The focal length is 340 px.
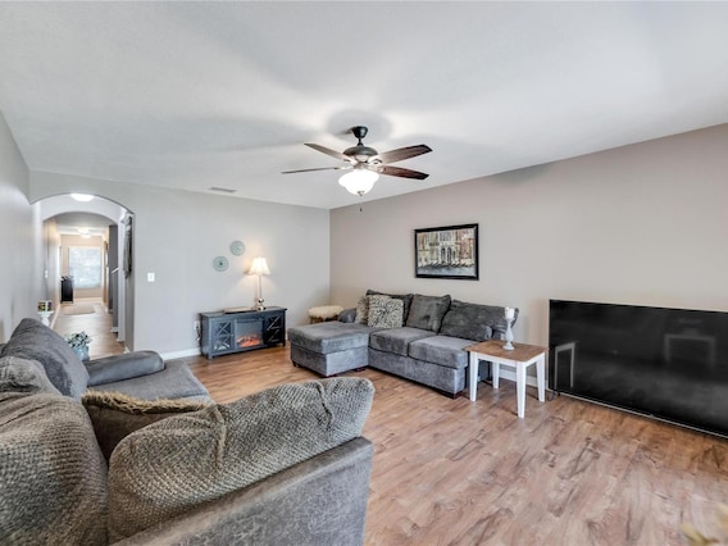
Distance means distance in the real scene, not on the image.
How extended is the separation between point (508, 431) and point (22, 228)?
4837mm

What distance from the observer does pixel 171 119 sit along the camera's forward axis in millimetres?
2606

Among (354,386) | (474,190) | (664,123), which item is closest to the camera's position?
(354,386)

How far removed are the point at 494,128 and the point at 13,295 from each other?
4.13 metres

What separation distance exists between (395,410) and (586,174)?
2.94 metres

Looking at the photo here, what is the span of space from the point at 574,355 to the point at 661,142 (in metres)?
2.01

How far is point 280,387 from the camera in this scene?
1017mm

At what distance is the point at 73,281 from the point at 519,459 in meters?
15.8

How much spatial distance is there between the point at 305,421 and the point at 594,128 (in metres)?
3.06

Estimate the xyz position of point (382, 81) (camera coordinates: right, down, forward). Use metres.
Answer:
(0.12, -1.14, 2.04)

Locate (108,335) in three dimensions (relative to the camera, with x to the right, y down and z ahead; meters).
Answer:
(-4.84, 1.18, 6.72)

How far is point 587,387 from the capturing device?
3.11m

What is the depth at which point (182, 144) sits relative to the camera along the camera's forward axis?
310cm

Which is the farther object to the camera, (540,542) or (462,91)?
(462,91)

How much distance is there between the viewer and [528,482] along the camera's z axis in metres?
2.08

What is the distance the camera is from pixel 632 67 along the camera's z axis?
1876 mm

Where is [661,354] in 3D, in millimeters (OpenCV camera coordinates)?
(2408, 656, 2690)

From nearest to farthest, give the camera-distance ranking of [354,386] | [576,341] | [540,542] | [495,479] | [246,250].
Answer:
1. [354,386]
2. [540,542]
3. [495,479]
4. [576,341]
5. [246,250]

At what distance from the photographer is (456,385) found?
3.37 meters

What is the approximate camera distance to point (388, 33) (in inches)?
65.1

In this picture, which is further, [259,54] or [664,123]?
[664,123]

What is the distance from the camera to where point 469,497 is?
1.97 meters

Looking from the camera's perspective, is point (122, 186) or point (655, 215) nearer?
point (655, 215)
